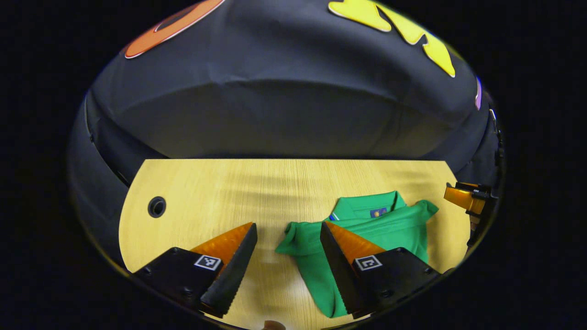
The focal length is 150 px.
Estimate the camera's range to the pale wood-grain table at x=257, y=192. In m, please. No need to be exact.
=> 0.21 m
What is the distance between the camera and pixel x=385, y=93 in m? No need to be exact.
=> 0.16 m
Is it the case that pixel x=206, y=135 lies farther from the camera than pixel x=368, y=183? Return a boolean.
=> False
